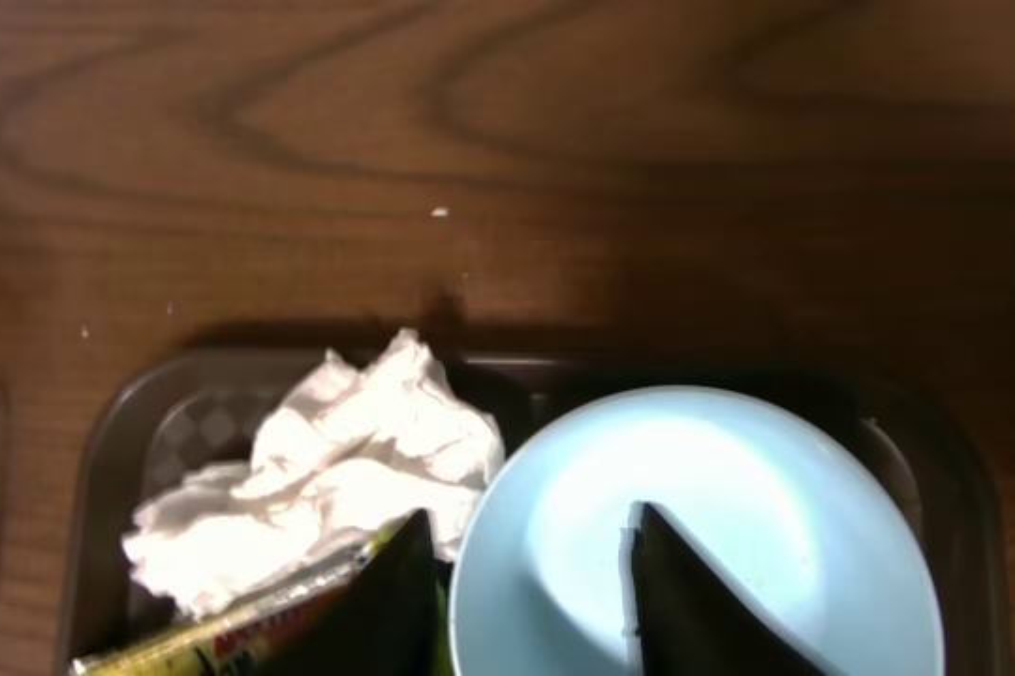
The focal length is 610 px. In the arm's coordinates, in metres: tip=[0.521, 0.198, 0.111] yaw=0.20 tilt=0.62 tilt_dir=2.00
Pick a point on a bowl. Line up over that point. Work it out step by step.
Bowl: pixel (788, 515)
Spot straight below the gripper: (571, 502)
Error right in the image ≈ 0.062 m
Error up in the image ≈ -0.002 m
Image right, in the arm's axes = (cos(yaw), sin(yaw)) = (cos(0.20), sin(0.20)) = (0.980, 0.199)
Image up, in the arm's axes = (-sin(yaw), cos(yaw)) = (-0.199, 0.980)
Move = error right × image right + error up × image up = 0.062 × (0.980, 0.199) + (-0.002) × (-0.199, 0.980) = (0.061, 0.010) m
Goal = tip + move = (0.521, 0.198) + (0.061, 0.010) = (0.582, 0.208) m
Distance to move = √(0.061² + 0.010²) = 0.062 m
Already lined up (within 0.02 m)? 0.062 ≥ 0.02, so no
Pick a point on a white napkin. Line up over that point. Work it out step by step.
White napkin: pixel (374, 449)
Spot straight below the gripper: (571, 502)
Error right in the image ≈ -0.059 m
Error up in the image ≈ 0.015 m
Image right, in the arm's axes = (cos(yaw), sin(yaw)) = (cos(0.20), sin(0.20)) = (0.980, 0.199)
Image up, in the arm's axes = (-sin(yaw), cos(yaw)) = (-0.199, 0.980)
Move = error right × image right + error up × image up = -0.059 × (0.980, 0.199) + 0.015 × (-0.199, 0.980) = (-0.061, 0.003) m
Goal = tip + move = (0.521, 0.198) + (-0.061, 0.003) = (0.460, 0.201) m
Distance to move = √((-0.061)² + 0.003²) = 0.061 m
Already lined up (within 0.02 m)? 0.061 ≥ 0.02, so no
